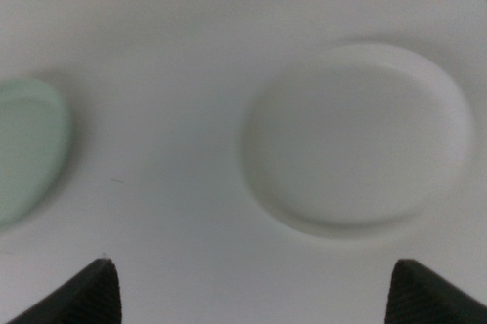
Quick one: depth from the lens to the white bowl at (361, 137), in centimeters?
37.4 cm, roughly.
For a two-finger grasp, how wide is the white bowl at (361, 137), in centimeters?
Somewhere near 18.9 cm.
